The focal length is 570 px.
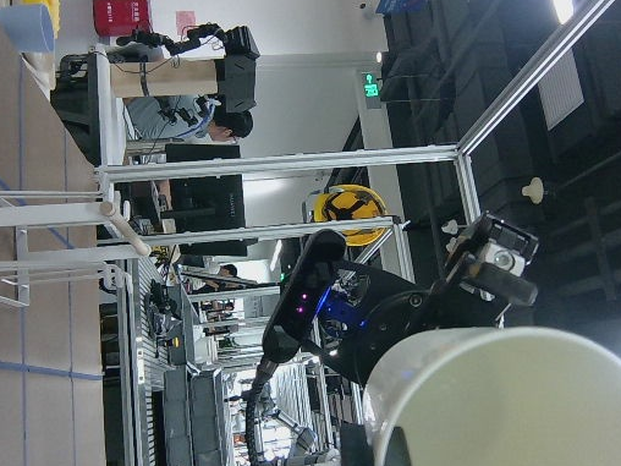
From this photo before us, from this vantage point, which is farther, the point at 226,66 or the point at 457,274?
the point at 226,66

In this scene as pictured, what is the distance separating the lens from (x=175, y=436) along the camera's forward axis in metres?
1.874

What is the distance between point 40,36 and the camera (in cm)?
95.1

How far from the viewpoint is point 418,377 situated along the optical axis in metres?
0.146

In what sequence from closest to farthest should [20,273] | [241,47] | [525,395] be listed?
[525,395], [20,273], [241,47]

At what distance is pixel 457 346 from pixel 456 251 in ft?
0.450

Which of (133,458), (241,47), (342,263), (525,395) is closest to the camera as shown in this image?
(525,395)

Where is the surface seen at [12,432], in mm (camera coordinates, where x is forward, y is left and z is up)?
(716, 376, -252)

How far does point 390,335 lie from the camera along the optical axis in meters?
0.306

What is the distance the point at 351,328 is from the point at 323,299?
0.083 ft

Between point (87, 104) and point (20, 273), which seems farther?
point (87, 104)

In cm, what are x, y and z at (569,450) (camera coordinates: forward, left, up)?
(17.4, -8.1, -6.8)

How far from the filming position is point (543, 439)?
0.178 metres

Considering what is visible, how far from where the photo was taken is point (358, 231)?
2.072 metres

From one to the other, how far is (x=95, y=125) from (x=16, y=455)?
1.524 meters

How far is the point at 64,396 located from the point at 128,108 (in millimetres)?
1759

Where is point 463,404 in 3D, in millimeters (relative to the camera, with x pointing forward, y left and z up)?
(185, -51, -57)

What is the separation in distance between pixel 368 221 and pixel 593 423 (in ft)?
5.915

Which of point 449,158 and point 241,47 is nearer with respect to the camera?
point 449,158

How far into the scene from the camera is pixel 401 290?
33.8cm

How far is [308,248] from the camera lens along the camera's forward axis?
0.336 metres

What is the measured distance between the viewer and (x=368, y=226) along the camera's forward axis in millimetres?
1967

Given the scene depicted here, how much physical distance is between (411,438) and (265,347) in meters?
0.165
